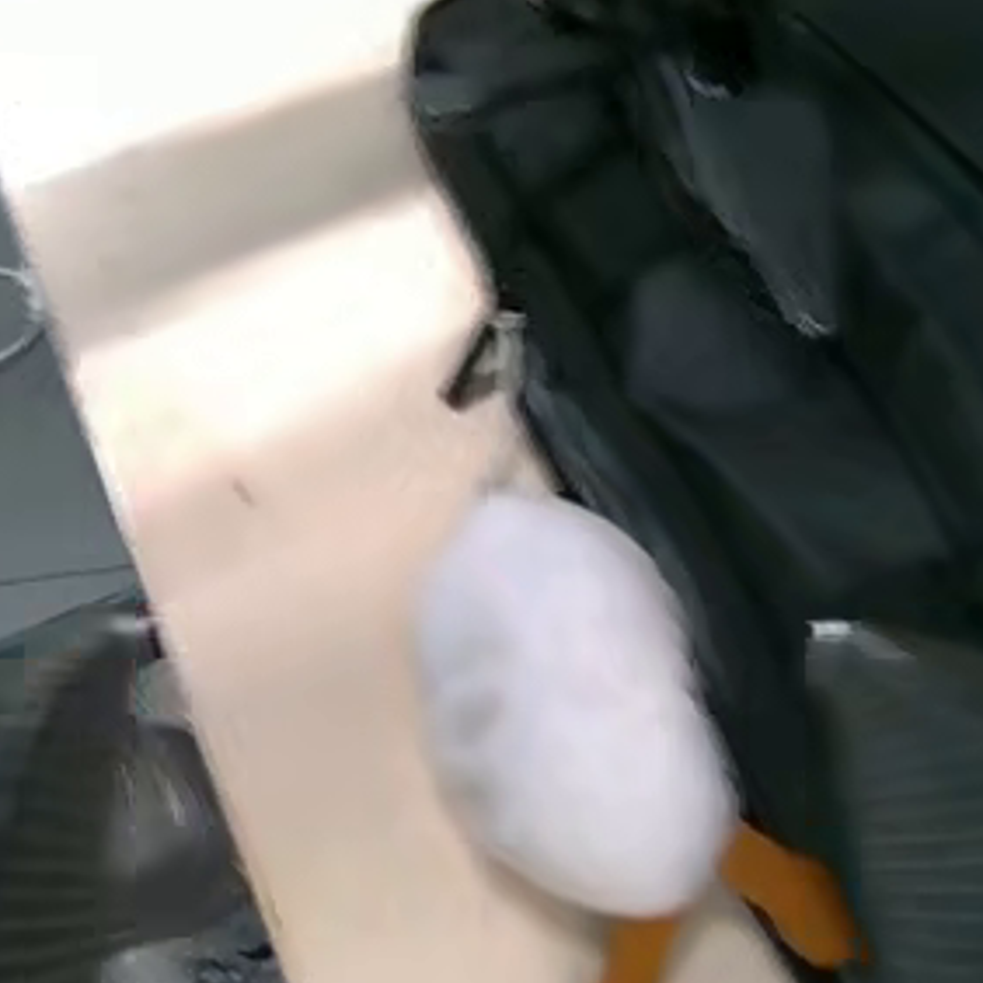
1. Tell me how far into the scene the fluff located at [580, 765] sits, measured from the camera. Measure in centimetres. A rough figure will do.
26 cm
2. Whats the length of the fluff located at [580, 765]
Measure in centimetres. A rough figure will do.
9 cm
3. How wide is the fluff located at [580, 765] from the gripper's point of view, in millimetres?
54 mm
